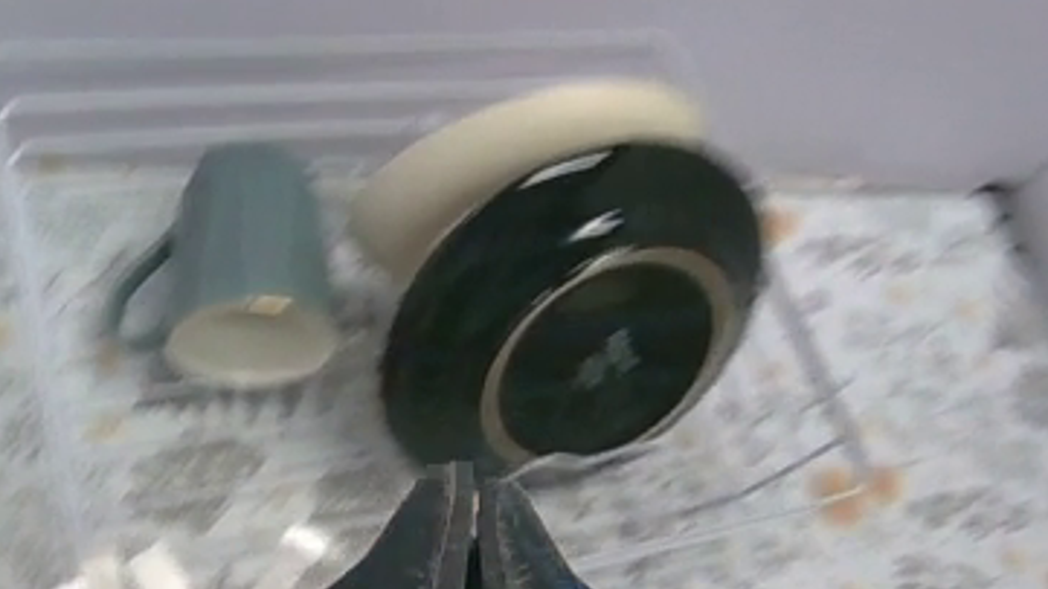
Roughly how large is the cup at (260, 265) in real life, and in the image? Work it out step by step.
True size ≈ 11.5 cm
Endpoints: (183, 376), (313, 190)
Apparent size = √((313 − 183)² + (376 − 190)²) = 227 px
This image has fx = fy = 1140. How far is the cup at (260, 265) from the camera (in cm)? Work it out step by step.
Depth = focal length × true size ÷ apparent size = 1140 × 11.5 ÷ 227 = 57.8 cm
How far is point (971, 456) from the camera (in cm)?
78.5
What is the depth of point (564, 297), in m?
0.521
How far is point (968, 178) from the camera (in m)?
0.922
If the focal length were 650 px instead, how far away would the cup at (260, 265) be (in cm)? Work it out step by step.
Depth = focal length × true size ÷ apparent size = 650 × 11.5 ÷ 227 = 32.9 cm
